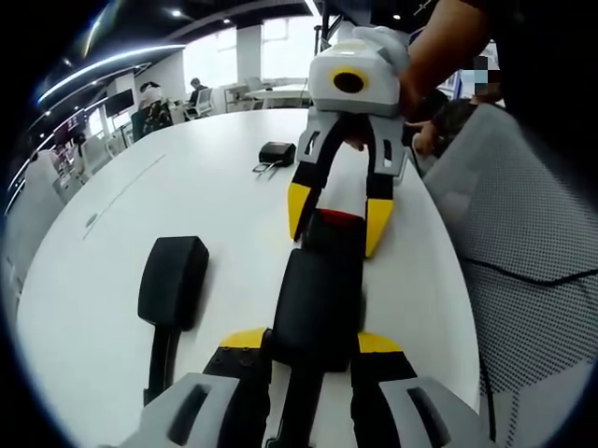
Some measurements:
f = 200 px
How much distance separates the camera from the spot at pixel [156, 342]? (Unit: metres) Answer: 0.10 m
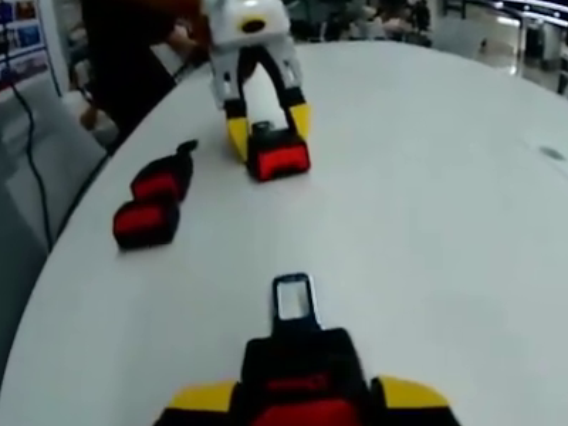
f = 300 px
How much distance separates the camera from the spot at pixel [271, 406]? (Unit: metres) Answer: 0.09 m
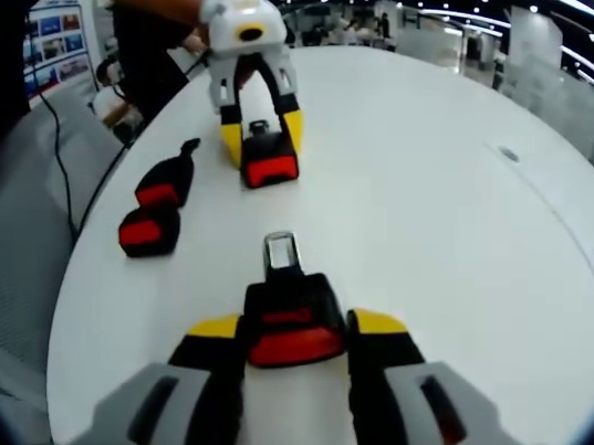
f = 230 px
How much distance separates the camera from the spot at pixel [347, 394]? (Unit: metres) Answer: 0.10 m
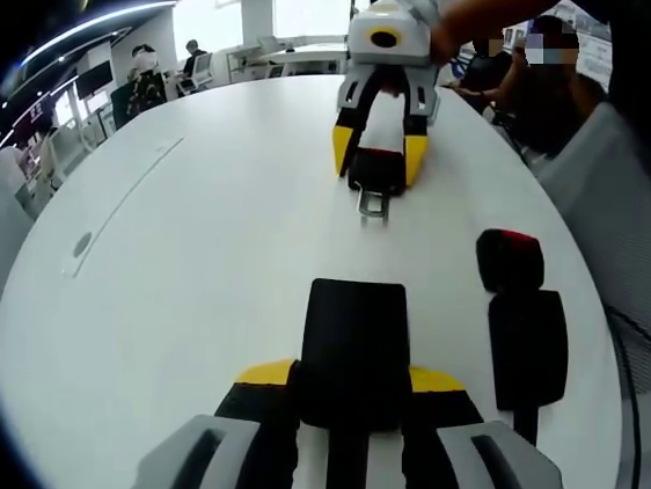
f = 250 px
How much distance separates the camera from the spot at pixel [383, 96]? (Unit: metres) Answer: 0.42 m
